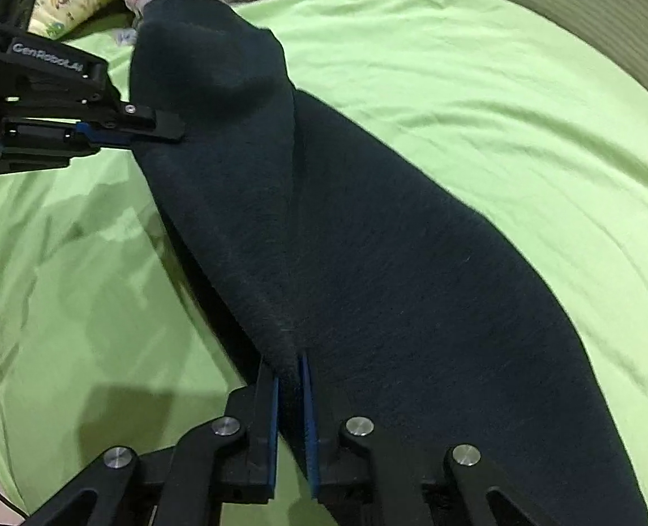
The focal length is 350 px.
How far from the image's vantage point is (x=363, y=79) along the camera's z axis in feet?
0.85

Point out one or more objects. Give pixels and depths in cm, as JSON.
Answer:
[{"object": "pants", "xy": [373, 263], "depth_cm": 16.5}]

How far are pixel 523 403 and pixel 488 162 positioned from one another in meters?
0.16

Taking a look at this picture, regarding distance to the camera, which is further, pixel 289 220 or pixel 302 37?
pixel 302 37

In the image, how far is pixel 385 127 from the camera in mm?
231

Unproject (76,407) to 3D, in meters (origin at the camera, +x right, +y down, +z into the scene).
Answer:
(-0.135, 0.081, 0.141)

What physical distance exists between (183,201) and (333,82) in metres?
0.18

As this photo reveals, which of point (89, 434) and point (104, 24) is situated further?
point (104, 24)

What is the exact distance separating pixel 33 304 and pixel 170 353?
0.12 meters

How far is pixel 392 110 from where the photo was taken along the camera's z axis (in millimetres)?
240

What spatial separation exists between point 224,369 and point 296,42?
0.31 metres

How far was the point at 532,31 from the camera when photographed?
0.947 feet

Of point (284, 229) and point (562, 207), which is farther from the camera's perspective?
point (562, 207)

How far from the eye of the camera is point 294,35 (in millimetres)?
303

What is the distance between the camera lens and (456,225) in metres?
0.17

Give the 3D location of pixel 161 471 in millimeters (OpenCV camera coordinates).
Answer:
(-35, 47, 60)

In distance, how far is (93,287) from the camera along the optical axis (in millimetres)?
178

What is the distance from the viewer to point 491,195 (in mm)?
203
